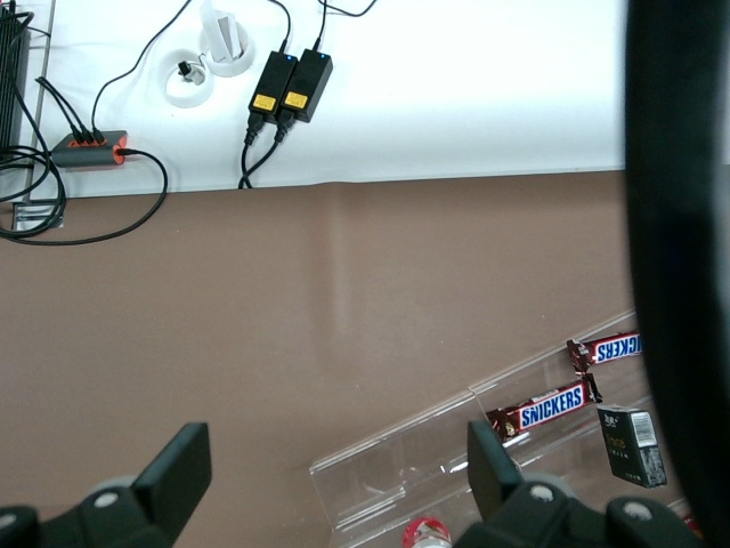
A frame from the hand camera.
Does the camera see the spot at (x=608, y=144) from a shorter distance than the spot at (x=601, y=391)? No.
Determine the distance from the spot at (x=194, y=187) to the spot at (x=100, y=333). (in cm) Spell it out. Twenty-three centimetres.
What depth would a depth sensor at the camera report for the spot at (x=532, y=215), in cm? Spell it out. Sixty-four centimetres.
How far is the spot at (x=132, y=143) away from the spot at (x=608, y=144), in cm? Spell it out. Sixty-seven centimetres.
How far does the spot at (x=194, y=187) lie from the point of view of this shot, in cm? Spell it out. Sixty-five centimetres.
